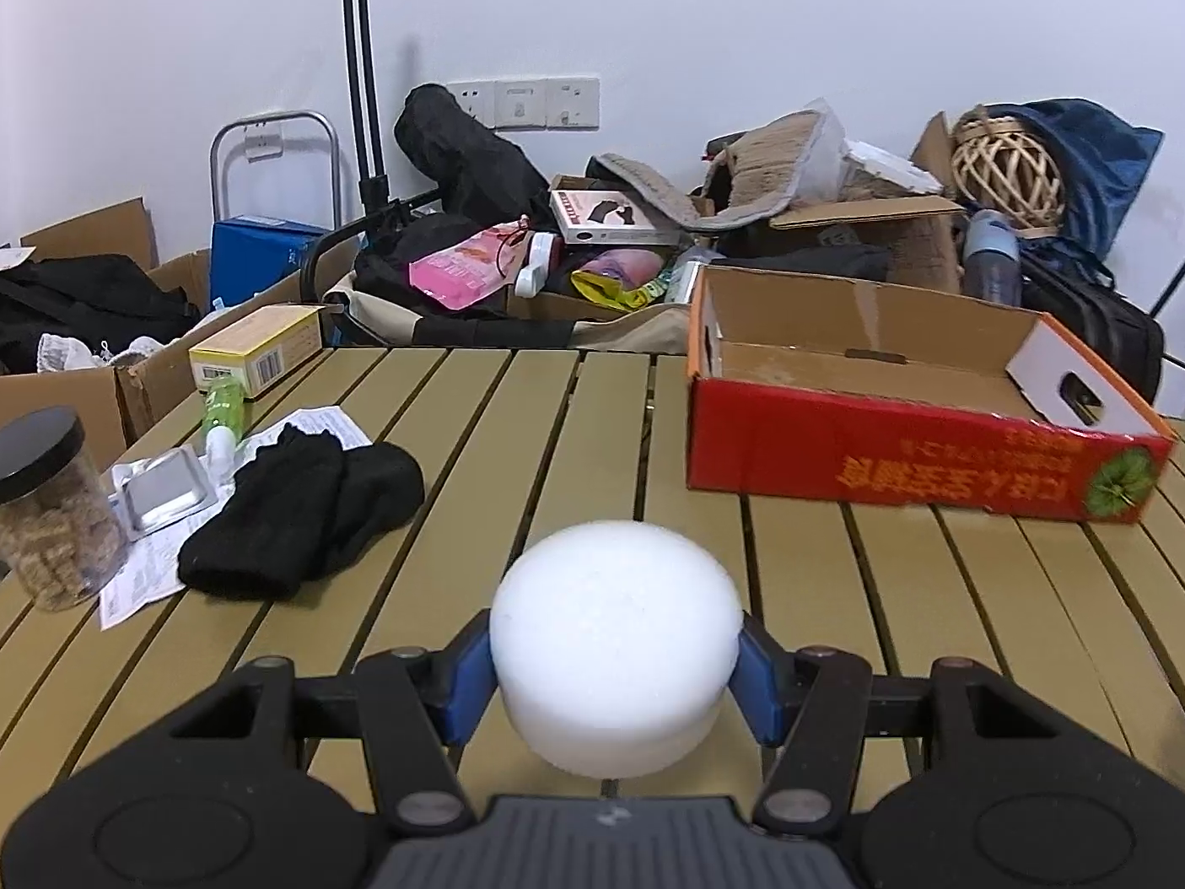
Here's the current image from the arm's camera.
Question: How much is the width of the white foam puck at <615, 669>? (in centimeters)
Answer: 5.2 centimeters

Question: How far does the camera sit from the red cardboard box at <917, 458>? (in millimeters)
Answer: 327 millimeters

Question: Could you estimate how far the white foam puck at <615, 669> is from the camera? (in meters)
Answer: 0.119 meters

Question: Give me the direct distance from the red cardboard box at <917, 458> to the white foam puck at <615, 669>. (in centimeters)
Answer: 27.2 centimeters

